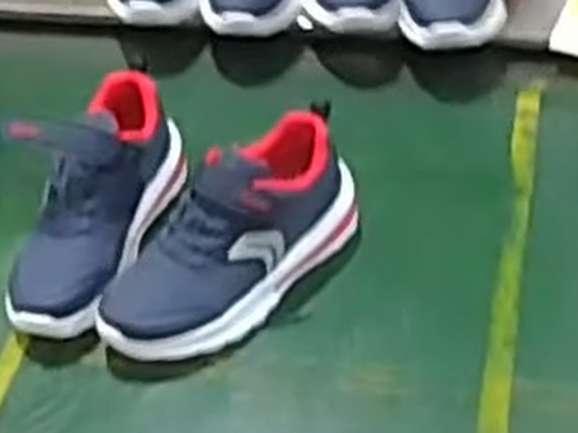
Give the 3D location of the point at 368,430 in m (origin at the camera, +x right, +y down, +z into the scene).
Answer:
(0.054, 0.144, 0.746)

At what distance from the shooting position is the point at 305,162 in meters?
0.849

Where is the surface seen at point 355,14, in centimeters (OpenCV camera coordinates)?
(5.9, -17.7, 100.3)

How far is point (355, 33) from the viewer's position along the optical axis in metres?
1.011

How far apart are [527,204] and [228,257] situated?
10.30 inches

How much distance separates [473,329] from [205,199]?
214 millimetres

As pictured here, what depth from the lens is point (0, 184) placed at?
3.354ft

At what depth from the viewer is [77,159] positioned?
0.825 metres

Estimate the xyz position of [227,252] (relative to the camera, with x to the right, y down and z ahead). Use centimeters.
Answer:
(-4.3, 2.6, 79.1)

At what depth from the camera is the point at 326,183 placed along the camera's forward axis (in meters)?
0.857

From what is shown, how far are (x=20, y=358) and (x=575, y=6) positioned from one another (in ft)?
2.001

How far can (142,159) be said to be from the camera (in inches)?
34.01

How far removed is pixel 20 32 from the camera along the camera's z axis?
1169 mm

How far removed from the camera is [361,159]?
1.232 m

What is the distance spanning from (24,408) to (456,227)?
0.410 metres

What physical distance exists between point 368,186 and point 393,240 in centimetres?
17.4

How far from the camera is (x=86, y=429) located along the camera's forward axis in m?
0.761
